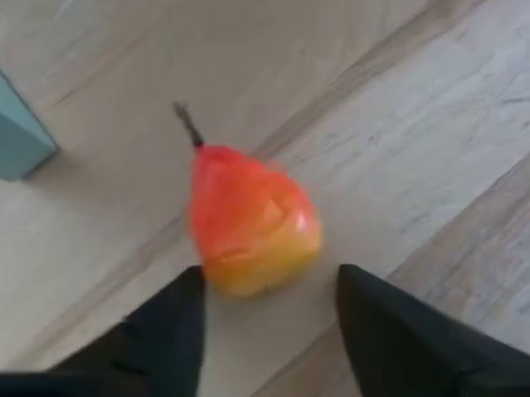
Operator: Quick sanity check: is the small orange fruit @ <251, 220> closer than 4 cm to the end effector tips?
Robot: Yes
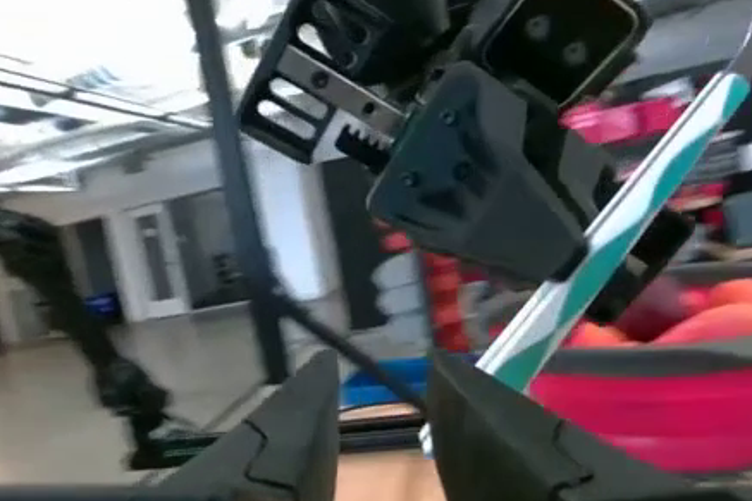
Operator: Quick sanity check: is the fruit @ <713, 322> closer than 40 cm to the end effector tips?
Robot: Yes
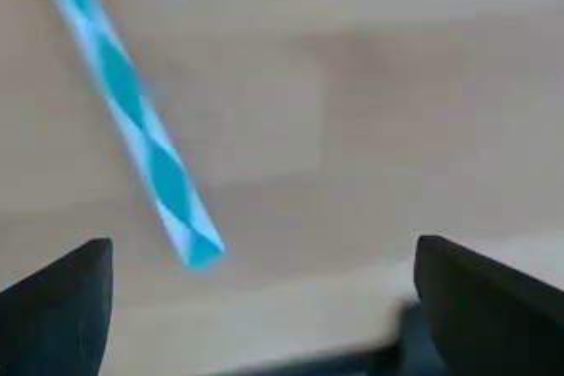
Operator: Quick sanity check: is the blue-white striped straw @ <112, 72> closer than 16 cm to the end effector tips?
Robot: Yes
